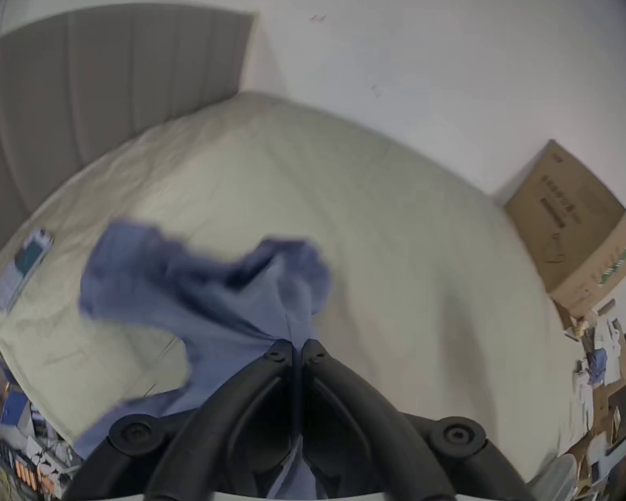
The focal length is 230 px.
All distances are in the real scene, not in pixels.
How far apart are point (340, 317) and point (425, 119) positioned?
0.971 meters

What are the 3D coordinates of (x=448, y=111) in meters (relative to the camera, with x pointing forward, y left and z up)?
(0.768, -0.604, 0.597)

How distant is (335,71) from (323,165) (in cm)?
59.3

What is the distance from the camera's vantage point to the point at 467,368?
0.291 meters

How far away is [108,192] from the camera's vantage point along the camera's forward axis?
0.954 ft

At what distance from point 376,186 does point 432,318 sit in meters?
0.343

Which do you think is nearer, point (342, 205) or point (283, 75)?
point (342, 205)

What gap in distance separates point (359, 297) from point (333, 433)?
26.0 centimetres

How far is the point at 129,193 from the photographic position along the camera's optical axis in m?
0.305

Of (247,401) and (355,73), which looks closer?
(247,401)

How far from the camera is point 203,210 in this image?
0.334 m

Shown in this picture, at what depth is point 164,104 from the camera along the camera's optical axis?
0.457m

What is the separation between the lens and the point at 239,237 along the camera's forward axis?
1.063 feet

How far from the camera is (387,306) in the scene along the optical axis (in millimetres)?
325

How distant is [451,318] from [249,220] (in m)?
0.383

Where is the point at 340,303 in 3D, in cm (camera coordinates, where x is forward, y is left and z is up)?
(30.5, -3.8, -7.2)

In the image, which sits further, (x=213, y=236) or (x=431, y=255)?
(x=431, y=255)

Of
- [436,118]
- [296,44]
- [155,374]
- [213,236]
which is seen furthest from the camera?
[436,118]

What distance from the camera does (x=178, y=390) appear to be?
17.6 centimetres

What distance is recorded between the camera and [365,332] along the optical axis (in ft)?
0.944

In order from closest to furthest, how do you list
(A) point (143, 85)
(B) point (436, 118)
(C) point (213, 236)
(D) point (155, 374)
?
(D) point (155, 374), (C) point (213, 236), (A) point (143, 85), (B) point (436, 118)

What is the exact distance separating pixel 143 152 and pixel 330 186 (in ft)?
1.404

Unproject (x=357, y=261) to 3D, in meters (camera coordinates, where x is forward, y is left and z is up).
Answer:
(0.363, -0.071, -0.018)
